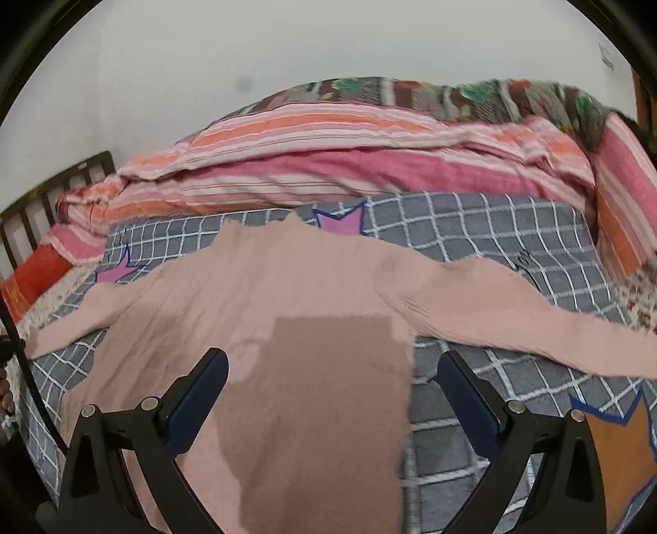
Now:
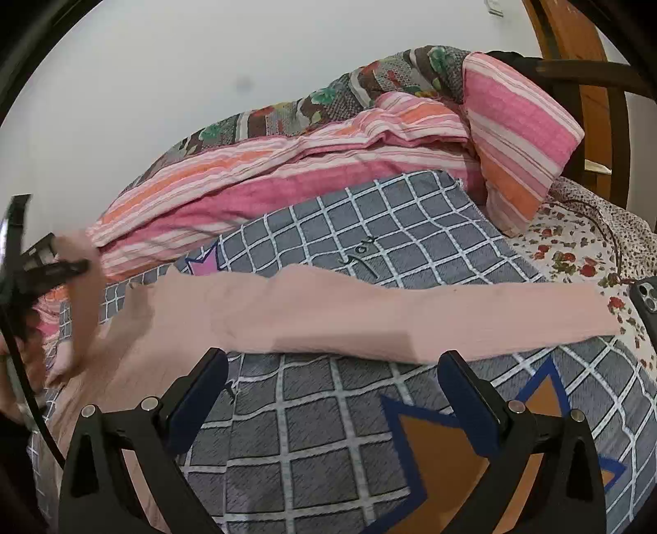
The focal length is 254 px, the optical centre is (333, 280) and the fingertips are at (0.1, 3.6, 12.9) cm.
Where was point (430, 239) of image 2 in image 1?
[571, 269]
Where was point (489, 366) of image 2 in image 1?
[617, 382]
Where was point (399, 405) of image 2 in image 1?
[579, 402]
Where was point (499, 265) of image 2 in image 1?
[612, 307]
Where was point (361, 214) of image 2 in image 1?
[516, 225]
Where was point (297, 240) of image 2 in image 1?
[459, 230]
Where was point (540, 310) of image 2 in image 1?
[636, 350]
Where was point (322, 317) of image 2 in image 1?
[522, 319]
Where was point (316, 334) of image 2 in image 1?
[516, 334]
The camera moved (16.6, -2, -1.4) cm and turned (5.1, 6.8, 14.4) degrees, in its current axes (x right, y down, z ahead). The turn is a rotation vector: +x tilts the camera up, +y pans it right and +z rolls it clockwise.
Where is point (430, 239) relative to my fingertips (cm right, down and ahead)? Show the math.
Match in image 1: (571, 269)
Lens distortion: too large to triangulate
Estimated depth ≈ 28.4 cm
Right of the camera ≈ 11.6 cm
Down from the camera ≈ -4.8 cm
Offset = (right, down, depth) - fingertips = (11.6, -4.8, 28.4) - (0.1, 3.6, 12.9) = (11.5, -8.4, 15.5) cm
Between the fingers? no
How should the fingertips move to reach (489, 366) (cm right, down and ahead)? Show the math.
Match in image 1: (617, 382)
Lens distortion: too large to triangulate
Estimated depth ≈ 14.3 cm
Right of the camera ≈ 10.7 cm
Down from the camera ≈ 5.9 cm
Offset = (right, down, depth) - fingertips = (10.7, 5.9, 14.3) - (0.1, 3.6, 12.9) = (10.6, 2.3, 1.4) cm
Between the fingers? no
